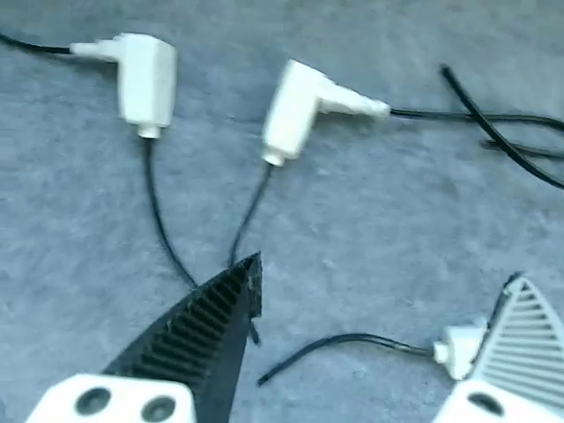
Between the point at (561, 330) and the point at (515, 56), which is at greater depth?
point at (515, 56)

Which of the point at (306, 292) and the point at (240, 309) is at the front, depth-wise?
point at (240, 309)

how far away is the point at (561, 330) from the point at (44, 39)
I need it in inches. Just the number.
12.0

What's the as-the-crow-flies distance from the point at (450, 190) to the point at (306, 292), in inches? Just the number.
4.4

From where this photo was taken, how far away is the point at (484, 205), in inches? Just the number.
9.6

